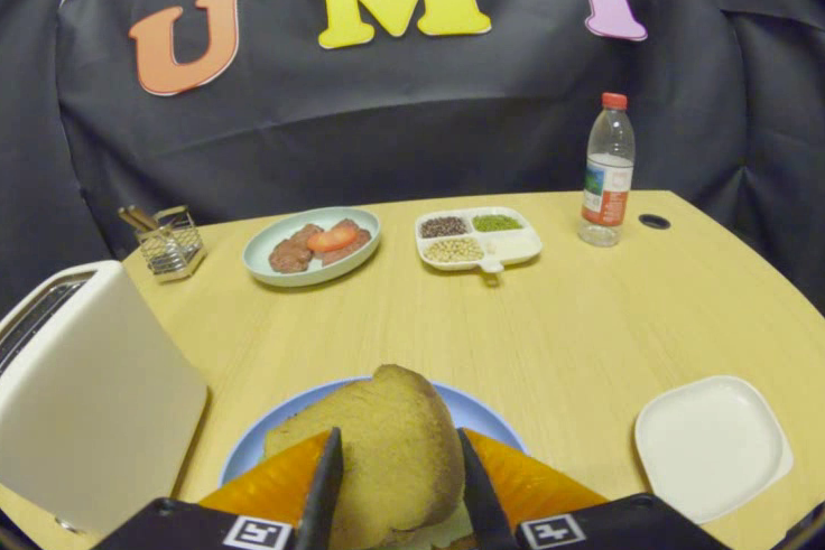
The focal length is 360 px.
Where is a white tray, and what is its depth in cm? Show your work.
Location: (509, 244)
Opposite edges: (416, 239), (540, 239)
Apparent size = 540 - 416 = 124 px
Actual size ≈ 16.7 cm
Depth = focal length * actual size / apparent size = 360 * 16.7 / 124 = 48.5 cm
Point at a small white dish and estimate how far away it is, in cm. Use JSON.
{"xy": [324, 216], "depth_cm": 57.6}
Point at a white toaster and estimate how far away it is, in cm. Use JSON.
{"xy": [120, 384], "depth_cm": 16.7}
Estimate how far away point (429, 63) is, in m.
0.603
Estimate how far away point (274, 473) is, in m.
0.097
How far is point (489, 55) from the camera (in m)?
0.585
